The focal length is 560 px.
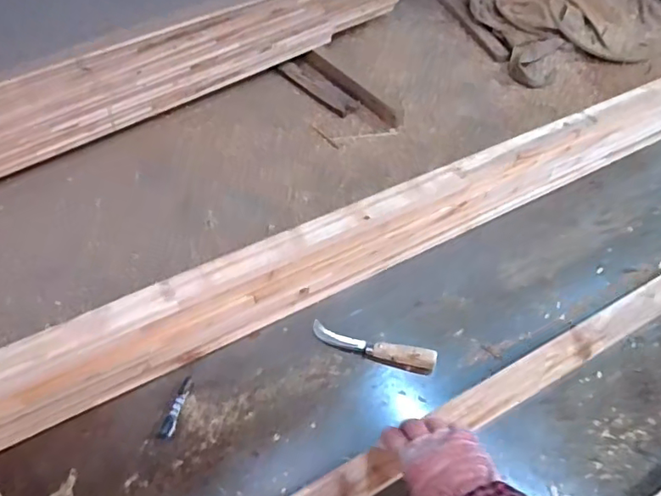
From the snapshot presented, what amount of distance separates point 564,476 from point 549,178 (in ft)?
1.684

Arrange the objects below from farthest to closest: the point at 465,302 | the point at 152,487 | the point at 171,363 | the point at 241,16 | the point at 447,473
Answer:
the point at 241,16 → the point at 465,302 → the point at 171,363 → the point at 152,487 → the point at 447,473

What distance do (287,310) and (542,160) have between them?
49.9cm

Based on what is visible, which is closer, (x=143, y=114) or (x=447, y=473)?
(x=447, y=473)

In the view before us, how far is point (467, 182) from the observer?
0.849m

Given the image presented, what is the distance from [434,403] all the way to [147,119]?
80.33 inches

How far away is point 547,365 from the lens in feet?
2.479

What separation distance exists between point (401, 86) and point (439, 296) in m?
1.990

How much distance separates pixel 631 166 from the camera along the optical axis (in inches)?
42.31

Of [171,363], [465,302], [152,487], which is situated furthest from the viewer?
[465,302]

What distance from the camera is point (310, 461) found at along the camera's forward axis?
69.1cm

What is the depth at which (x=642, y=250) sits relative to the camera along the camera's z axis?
92.8cm

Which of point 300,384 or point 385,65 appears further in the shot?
point 385,65

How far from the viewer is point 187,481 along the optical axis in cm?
67.6

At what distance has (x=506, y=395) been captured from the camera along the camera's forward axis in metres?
0.730

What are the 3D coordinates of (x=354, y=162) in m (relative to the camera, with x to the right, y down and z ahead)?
(0.096, -0.349, 2.290)

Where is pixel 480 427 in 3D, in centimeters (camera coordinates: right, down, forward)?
(18.8, 22.5, 70.7)

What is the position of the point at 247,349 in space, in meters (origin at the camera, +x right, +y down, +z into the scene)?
(-0.119, 0.144, 0.791)

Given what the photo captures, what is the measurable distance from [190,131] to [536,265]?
1.801 meters

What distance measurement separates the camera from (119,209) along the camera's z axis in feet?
6.783

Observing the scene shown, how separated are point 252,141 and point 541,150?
1.530 m

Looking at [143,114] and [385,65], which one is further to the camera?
[385,65]

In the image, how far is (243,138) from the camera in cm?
230.1
